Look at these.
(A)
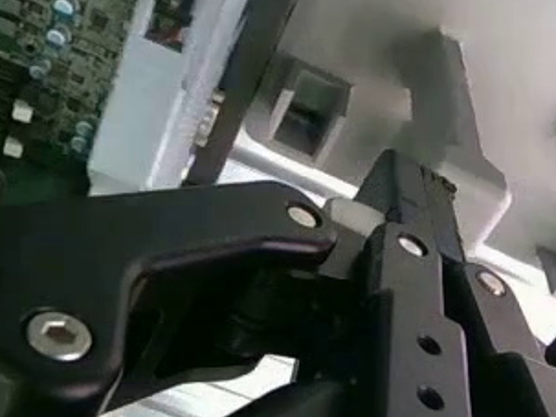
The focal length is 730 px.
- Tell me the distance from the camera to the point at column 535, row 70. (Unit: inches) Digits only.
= 13.1
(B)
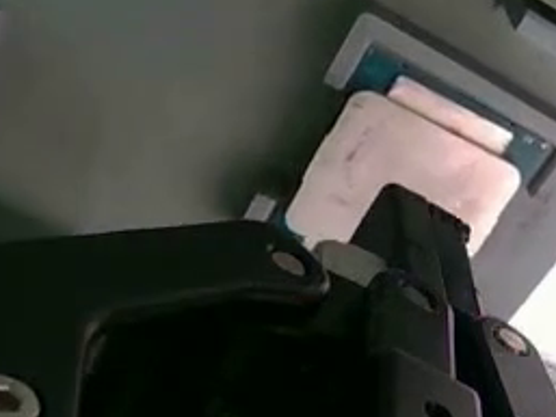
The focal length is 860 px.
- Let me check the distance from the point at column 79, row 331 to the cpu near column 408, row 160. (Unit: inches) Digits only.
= 4.5
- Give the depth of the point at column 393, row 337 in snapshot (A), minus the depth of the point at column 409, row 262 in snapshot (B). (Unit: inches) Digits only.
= -2.0
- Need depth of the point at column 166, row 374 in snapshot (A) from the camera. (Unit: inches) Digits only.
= 4.3
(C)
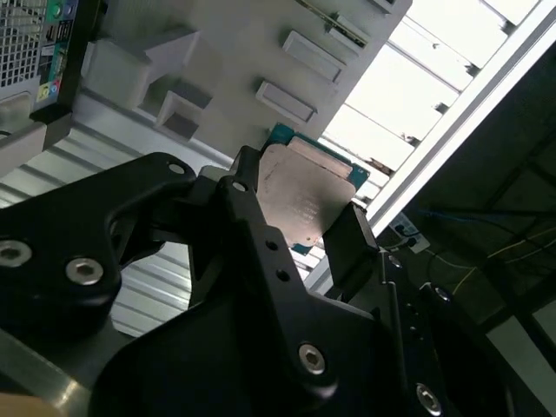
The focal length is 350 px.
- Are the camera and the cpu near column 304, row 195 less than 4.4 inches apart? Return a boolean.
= false
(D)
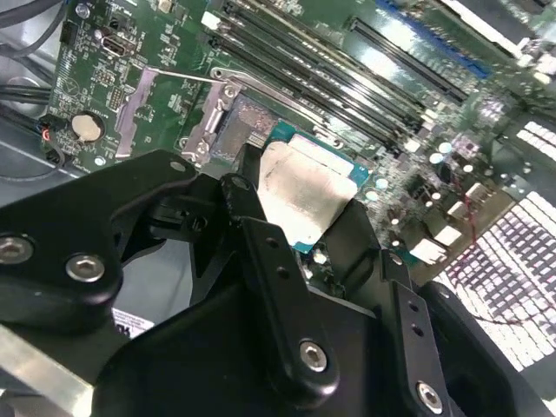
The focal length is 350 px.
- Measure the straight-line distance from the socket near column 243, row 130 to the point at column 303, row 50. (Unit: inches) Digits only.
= 2.6
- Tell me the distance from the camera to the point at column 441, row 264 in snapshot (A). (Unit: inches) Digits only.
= 5.1
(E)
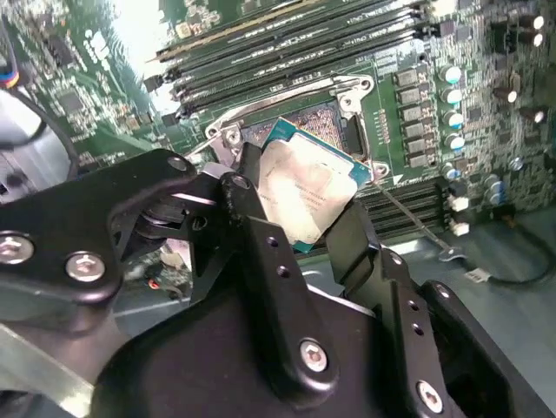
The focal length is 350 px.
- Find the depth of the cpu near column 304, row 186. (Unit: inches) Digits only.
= 5.8
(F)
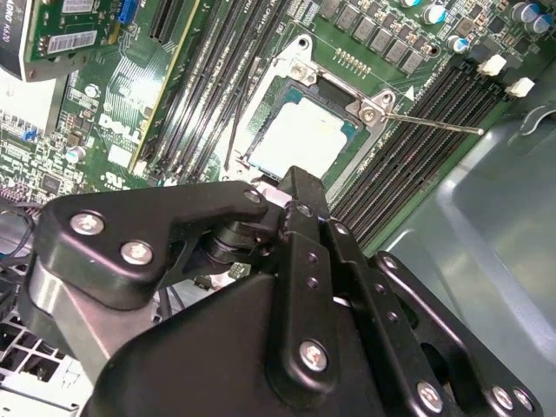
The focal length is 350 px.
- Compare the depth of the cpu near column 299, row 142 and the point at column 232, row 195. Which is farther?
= cpu near column 299, row 142
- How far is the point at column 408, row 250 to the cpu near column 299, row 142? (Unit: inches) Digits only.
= 3.9
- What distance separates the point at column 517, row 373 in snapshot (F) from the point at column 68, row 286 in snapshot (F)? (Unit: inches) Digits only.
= 6.0
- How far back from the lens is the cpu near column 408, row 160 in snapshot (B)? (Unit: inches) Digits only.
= 7.4
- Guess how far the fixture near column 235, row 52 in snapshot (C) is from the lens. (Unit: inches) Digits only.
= 11.9
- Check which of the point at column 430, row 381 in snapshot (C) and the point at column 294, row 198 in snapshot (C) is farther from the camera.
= point at column 294, row 198 in snapshot (C)
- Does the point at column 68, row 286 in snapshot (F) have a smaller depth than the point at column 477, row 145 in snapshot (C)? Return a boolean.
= true
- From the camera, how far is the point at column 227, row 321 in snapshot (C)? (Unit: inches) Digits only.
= 2.9
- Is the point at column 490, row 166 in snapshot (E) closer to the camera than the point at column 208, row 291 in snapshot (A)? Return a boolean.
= false
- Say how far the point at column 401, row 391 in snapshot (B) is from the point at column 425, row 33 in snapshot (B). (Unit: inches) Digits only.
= 4.4
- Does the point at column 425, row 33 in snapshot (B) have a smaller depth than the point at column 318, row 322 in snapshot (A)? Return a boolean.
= false
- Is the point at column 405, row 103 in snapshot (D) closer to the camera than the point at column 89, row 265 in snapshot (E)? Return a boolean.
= false
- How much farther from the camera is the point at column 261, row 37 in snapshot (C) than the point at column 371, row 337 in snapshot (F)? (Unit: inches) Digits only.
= 8.4
